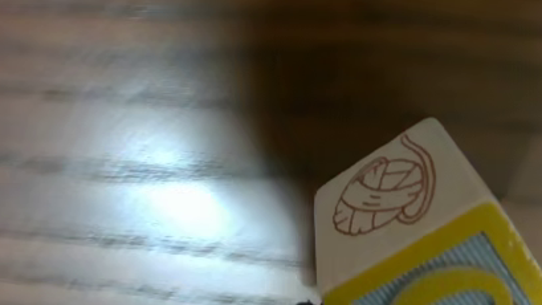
Query: For the log: distance between the spot at pixel (17, 113) and the spot at pixel (134, 0)?
[1] 3cm [2] 2cm
Result: 1
Query: Of the two, the spot at pixel (94, 219) and the spot at pixel (483, 216), which is closest to the camera?
[1] the spot at pixel (94, 219) [2] the spot at pixel (483, 216)
Result: 2
Query: What is the distance between the camera and the spot at pixel (17, 113)?
[1] 9cm [2] 5cm
Result: 1
Query: Find the distance between the spot at pixel (464, 239) and the camera.
[1] 3cm [2] 6cm
Result: 2
Query: What's the camera depth reading for the spot at pixel (406, 296)?
[1] 4cm [2] 17cm [3] 7cm [4] 11cm
Result: 3
Query: So how far away from us is the spot at pixel (118, 165) in this picture?
[1] 6cm [2] 9cm
Result: 2
Query: distance from the spot at pixel (118, 165) to the spot at pixel (464, 239)?
[1] 7cm [2] 9cm
Result: 1
Query: Checking: how far is the spot at pixel (134, 0) from my camera right now?
[1] 4cm [2] 7cm
Result: 2
